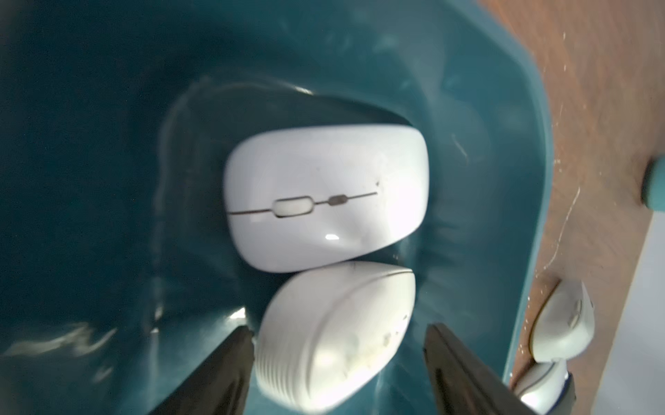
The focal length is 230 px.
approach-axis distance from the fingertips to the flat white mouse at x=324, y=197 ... 0.8 in.
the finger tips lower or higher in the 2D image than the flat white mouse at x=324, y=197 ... Lower.
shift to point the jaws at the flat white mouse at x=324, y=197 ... Left 0.2 in, up 1.9 in.
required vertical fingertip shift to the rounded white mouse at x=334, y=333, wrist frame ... Up 0.3 in.
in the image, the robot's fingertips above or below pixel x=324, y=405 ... Above.
